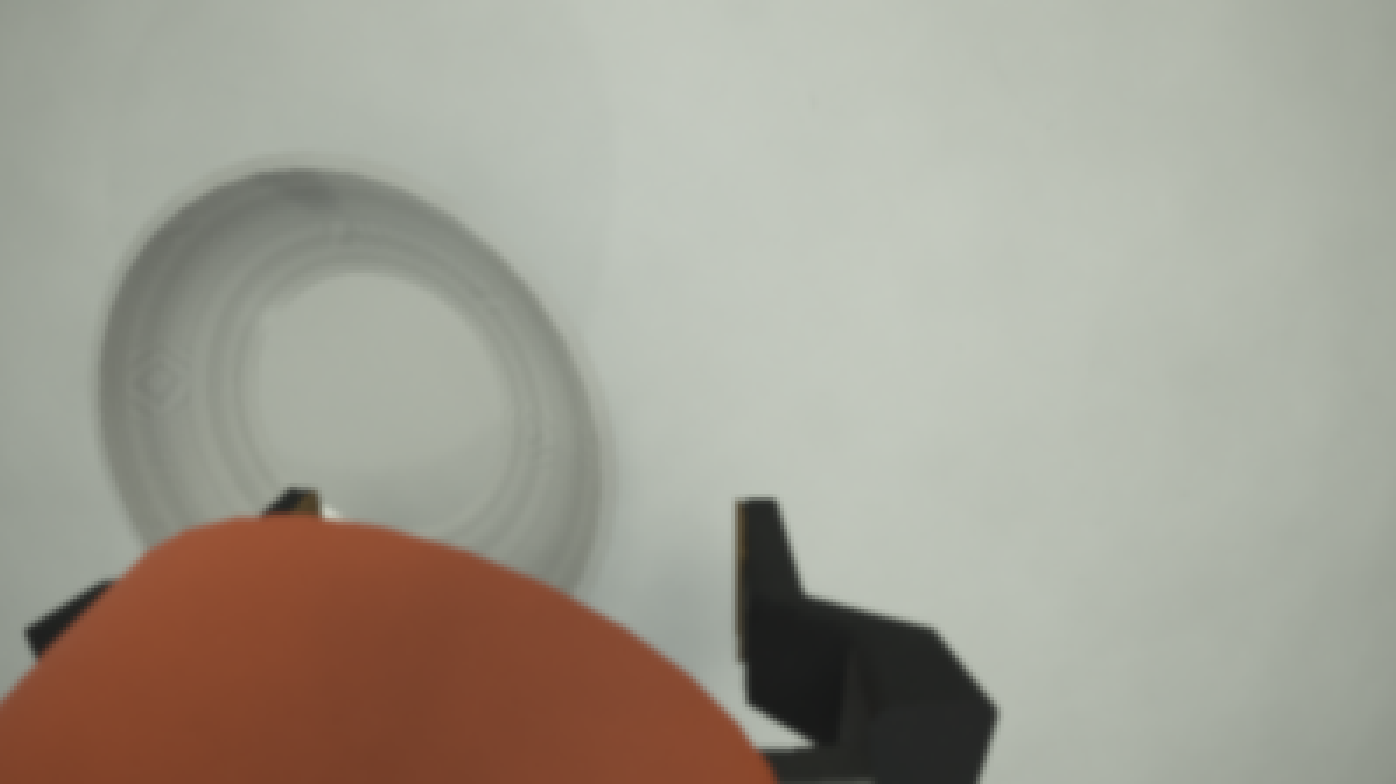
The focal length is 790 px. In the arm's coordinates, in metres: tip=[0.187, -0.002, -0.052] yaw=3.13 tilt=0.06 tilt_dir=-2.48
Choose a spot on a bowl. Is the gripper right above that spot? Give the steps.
Bowl: at (351, 369)
Spot straight below the gripper: (558, 443)
Error right in the image ≈ -0.050 m
Error up in the image ≈ 0.014 m
Image right, in the arm's axes = (cos(yaw), sin(yaw)) = (cos(3.13), sin(3.13)) = (-1.000, 0.012)
Image up, in the arm's axes = (-sin(yaw), cos(yaw)) = (-0.012, -1.000)
Move = error right × image right + error up × image up = -0.050 × (-1.000, 0.012) + 0.014 × (-0.012, -1.000) = (0.050, -0.015) m
Target = tip + move = (0.187, -0.002) + (0.050, -0.015) = (0.237, -0.017) m
Distance to move = √(0.050² + (-0.015)²) = 0.052 m
Lined up (within 0.02 m)? 0.052 ≥ 0.02, so no
